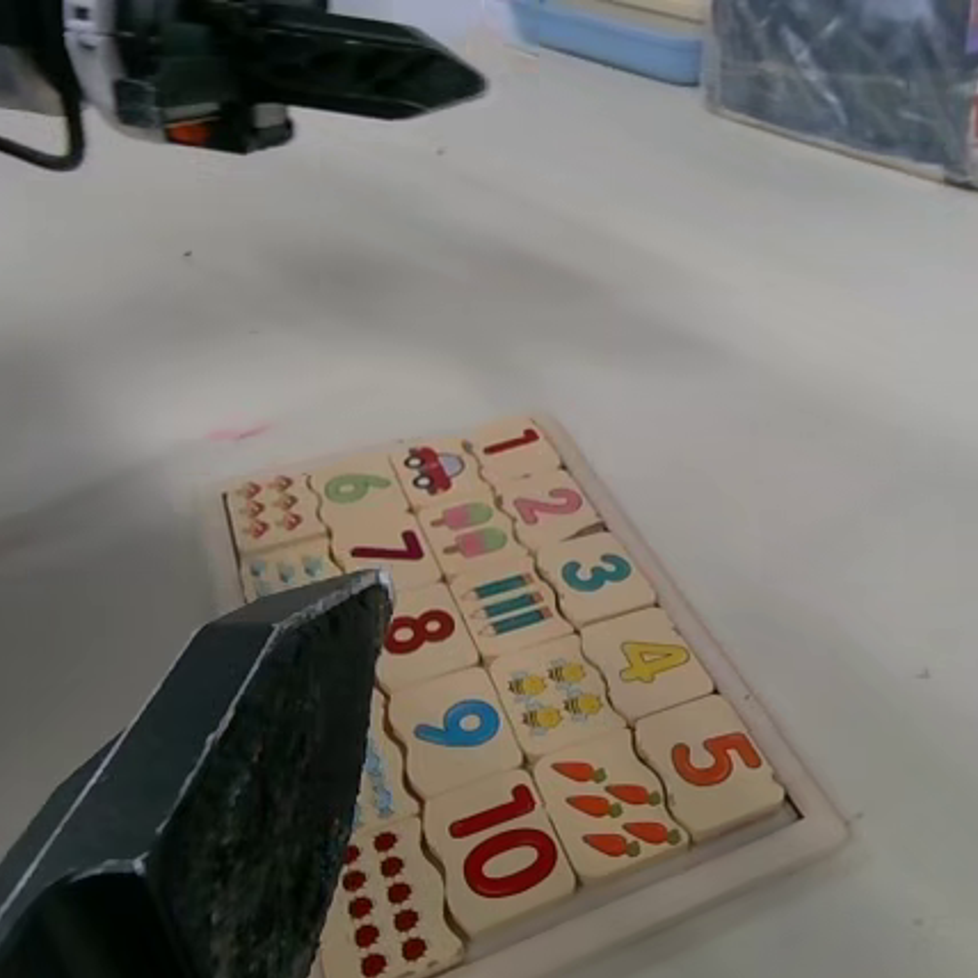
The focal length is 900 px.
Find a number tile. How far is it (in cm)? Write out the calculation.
Position in the image: (716, 775)
Edge pixels: (677, 708), (741, 824)
Apparent size = sqrt((741 - 677)^2 + (824 - 708)^2) = 132 px
Real size ≈ 3.5 cm
Depth = focal length * real size / apparent size = 900 * 3.5 / 132 = 23.9 cm
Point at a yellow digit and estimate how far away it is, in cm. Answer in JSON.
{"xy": [650, 661], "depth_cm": 25.2}
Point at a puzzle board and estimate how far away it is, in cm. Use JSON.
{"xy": [579, 778], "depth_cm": 22.2}
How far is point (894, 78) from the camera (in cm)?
54.4
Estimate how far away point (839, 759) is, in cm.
23.1
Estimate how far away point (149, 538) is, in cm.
29.1
